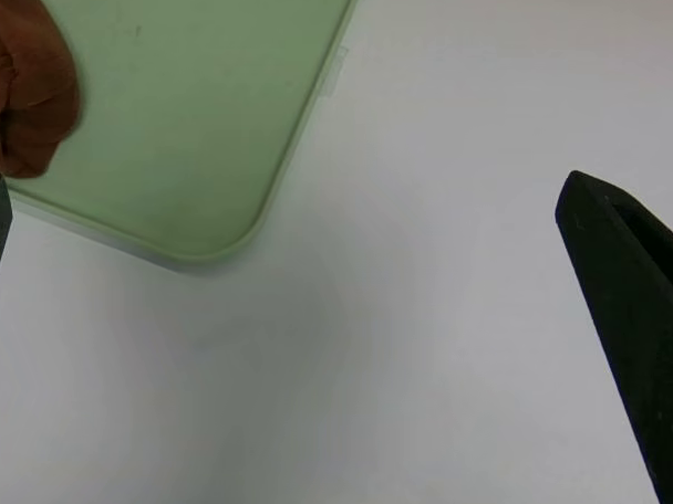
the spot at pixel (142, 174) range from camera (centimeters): 35
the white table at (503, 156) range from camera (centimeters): 36
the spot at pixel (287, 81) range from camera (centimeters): 37
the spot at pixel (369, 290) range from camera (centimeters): 34
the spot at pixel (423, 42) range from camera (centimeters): 38
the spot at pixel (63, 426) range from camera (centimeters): 31
